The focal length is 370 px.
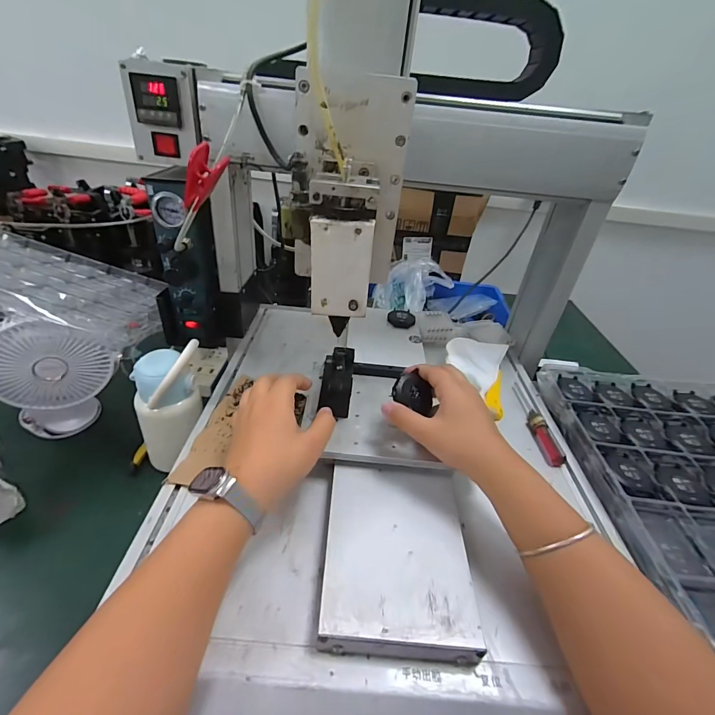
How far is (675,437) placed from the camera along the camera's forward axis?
46.4 cm

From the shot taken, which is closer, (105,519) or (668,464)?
(668,464)

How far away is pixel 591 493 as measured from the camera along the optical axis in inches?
16.30

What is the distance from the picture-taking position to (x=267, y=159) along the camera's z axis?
429 mm

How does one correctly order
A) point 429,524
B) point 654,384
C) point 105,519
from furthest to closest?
point 654,384 → point 105,519 → point 429,524

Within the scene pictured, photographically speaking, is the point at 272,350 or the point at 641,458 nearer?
the point at 641,458

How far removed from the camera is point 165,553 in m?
0.25

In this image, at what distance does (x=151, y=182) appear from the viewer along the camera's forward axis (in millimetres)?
445

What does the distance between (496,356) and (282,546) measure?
0.41 m

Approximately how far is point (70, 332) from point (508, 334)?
68.1 cm

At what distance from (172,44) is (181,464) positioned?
158.5cm

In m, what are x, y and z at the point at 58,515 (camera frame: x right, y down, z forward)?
(-0.392, 0.204, 0.486)

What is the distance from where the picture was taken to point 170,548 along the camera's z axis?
0.840 ft

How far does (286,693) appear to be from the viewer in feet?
0.85

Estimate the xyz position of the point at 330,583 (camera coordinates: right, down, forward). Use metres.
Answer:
(-0.021, 0.173, 0.293)

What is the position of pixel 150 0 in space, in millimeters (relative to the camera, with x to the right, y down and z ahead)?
(-685, -1188, 1161)

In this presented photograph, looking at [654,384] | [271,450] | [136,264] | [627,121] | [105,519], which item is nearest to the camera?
[271,450]

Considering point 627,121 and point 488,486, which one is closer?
point 488,486

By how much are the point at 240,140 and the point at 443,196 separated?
1.893 ft

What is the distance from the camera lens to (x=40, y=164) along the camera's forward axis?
0.96m

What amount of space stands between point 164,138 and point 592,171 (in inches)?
20.00

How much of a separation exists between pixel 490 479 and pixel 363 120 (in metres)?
0.34

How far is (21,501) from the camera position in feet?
1.55
